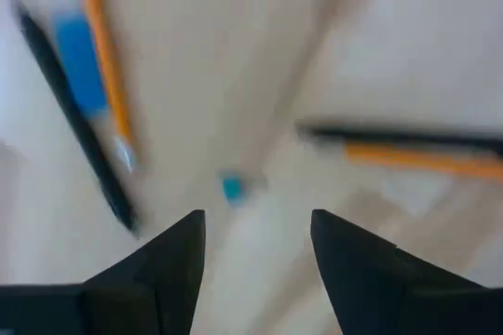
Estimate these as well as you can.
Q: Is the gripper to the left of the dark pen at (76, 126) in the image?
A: no
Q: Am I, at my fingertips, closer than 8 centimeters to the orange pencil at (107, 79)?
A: no
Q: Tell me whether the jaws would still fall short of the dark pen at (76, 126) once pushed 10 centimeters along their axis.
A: no
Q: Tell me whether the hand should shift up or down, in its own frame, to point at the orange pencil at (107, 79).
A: up
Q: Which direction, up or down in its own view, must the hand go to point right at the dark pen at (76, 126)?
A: up
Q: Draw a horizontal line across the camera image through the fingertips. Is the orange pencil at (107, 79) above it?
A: yes
